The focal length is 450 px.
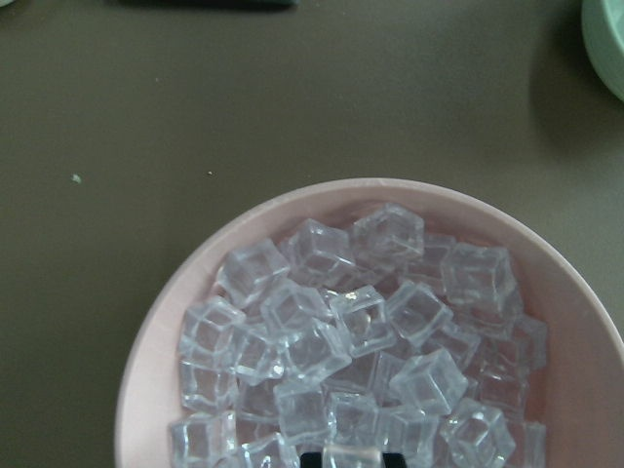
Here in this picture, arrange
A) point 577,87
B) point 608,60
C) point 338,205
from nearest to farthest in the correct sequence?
point 338,205, point 608,60, point 577,87

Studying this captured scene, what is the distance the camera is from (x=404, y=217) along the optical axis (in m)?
0.222

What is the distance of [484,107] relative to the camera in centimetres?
30.5

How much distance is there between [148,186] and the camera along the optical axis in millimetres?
313

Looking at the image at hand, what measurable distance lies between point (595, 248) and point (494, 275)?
0.383ft

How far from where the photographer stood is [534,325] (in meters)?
0.233

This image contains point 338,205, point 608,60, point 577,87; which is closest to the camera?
point 338,205

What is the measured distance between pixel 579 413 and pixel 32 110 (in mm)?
388

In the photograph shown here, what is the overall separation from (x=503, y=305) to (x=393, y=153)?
125mm

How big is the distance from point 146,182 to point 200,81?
0.263 ft

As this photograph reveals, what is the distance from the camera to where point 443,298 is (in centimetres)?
23.7

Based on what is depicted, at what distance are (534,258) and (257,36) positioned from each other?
229 millimetres

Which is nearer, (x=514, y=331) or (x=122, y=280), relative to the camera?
(x=514, y=331)

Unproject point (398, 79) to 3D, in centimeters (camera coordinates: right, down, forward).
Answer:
(5.8, -10.5, 30.9)

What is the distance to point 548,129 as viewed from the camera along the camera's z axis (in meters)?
0.302

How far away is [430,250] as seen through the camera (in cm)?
23.1

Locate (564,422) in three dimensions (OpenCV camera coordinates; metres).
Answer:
(0.126, 0.096, 0.226)

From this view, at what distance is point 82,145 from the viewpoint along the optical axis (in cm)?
31.7

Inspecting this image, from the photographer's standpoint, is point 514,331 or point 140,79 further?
point 140,79

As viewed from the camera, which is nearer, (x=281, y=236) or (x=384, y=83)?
(x=281, y=236)

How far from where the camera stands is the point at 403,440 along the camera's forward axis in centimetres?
22.0

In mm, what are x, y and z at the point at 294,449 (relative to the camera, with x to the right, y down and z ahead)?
(-9, 108, 224)

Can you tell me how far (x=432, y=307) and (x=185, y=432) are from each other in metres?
0.136
